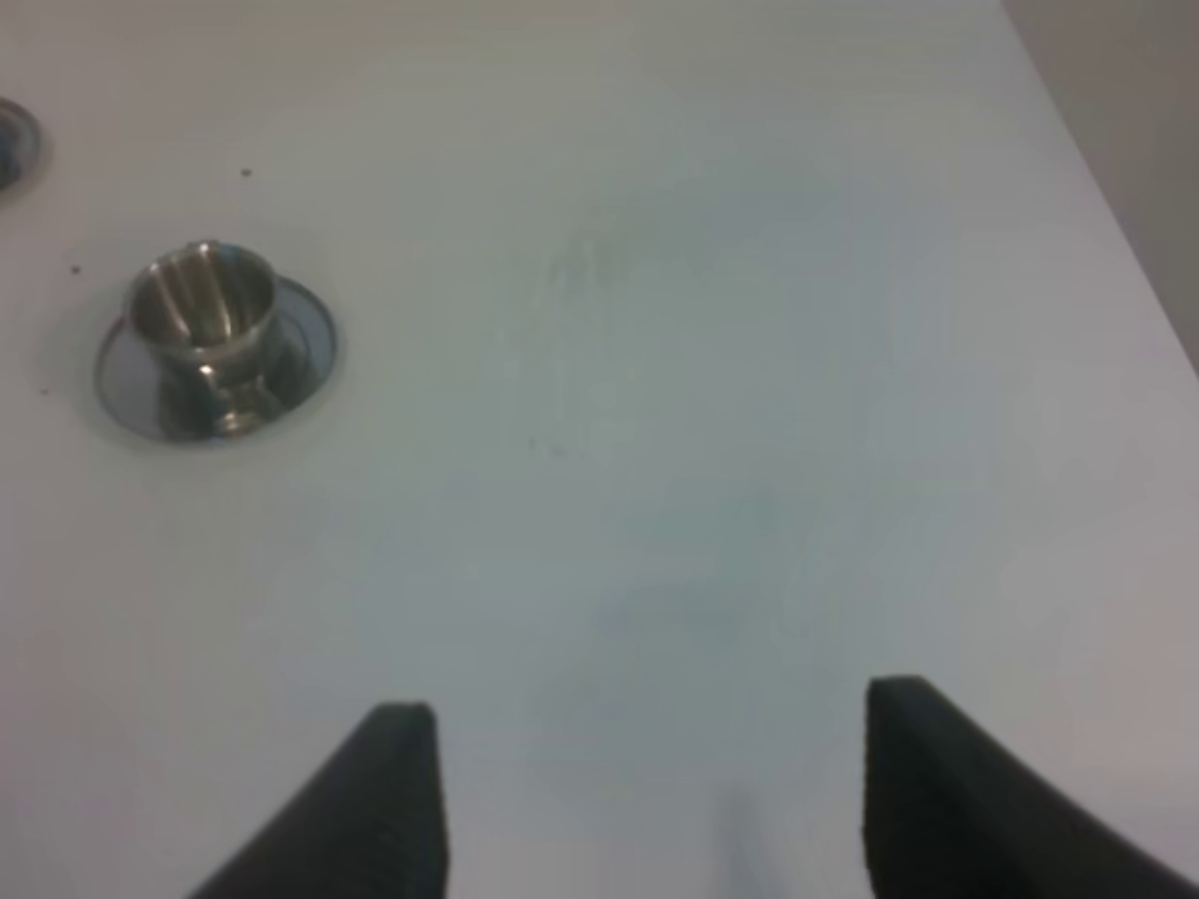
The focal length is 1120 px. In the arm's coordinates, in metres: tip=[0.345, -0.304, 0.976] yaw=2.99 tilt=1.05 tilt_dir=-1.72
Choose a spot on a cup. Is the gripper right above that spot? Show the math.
Cup: at (201, 313)
Where the gripper would land: below the image
Error right in the image ≈ -0.158 m
Error up in the image ≈ 0.268 m
Image right, in the arm's axes = (cos(yaw), sin(yaw)) = (cos(2.99), sin(2.99)) = (-0.989, 0.151)
Image up, in the arm's axes = (-sin(yaw), cos(yaw)) = (-0.151, -0.989)
Move = error right * image right + error up * image up = -0.158 * (-0.989, 0.151) + 0.268 * (-0.151, -0.989) = (0.116, -0.289) m
Target = tip + move = (0.345, -0.304) + (0.116, -0.289) = (0.461, -0.593) m
Length of the move = sqrt(0.116^2 + (-0.289)^2) = 0.311 m
Lined up (within 0.02 m)? 0.311 >= 0.02, so no
